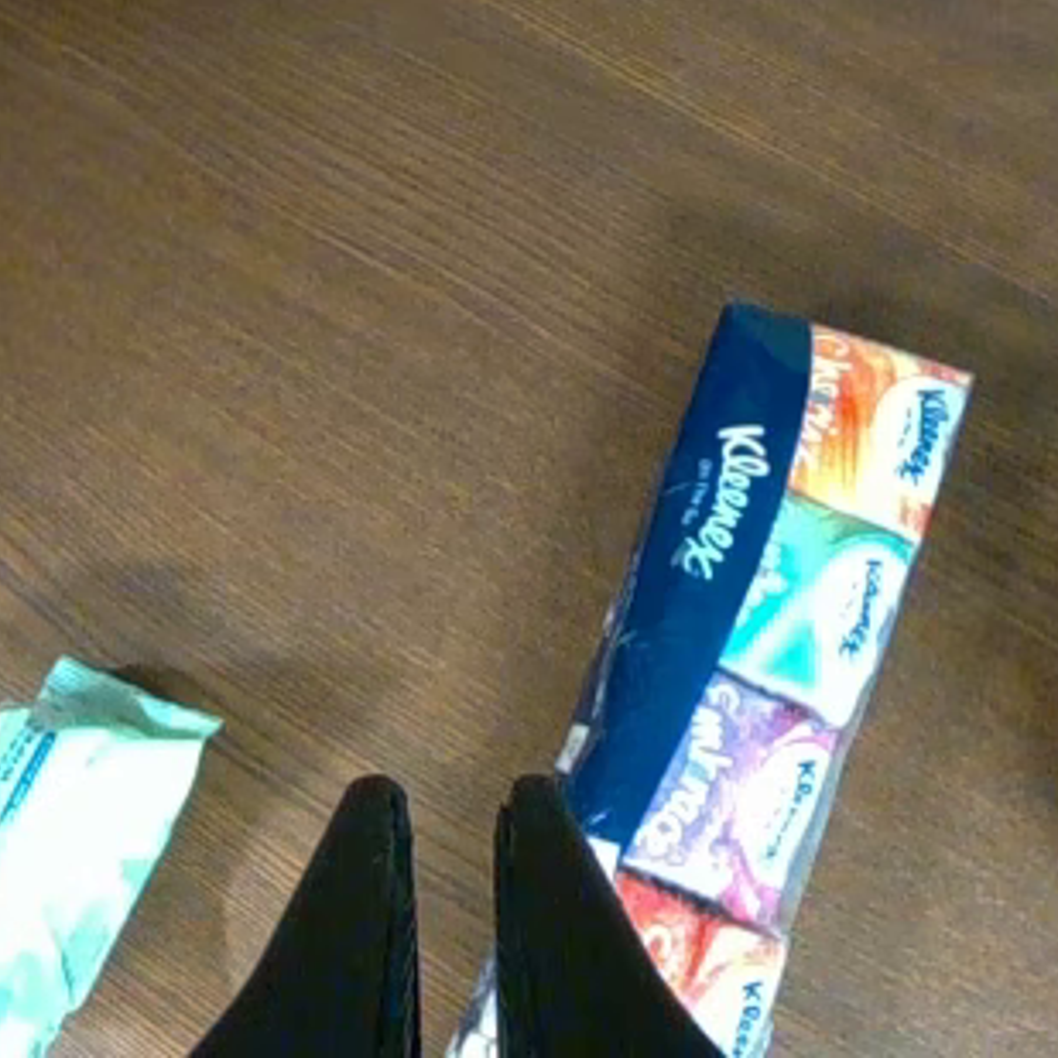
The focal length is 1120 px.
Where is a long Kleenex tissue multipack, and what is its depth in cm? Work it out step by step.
Position in the image: (799, 481)
Opposite edges: (604, 637), (859, 716)
Apparent size = sqrt((859 - 604)^2 + (716 - 637)^2) = 267 px
Actual size: about 6.9 cm
Depth = focal length * actual size / apparent size = 1120 * 6.9 / 267 = 28.9 cm
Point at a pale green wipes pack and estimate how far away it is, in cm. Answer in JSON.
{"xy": [32, 850], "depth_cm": 30.0}
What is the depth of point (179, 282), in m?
0.389
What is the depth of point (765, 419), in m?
0.307
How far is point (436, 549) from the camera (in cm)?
36.1
